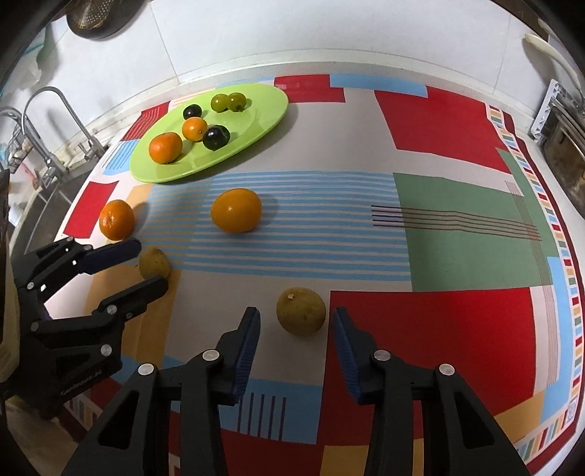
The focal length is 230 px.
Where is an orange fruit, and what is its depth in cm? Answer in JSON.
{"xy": [236, 210], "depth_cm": 14.5}
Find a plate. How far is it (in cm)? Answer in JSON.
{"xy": [267, 104], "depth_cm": 23.7}
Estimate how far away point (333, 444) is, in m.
0.095
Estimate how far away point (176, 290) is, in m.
0.151
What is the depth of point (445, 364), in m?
0.064
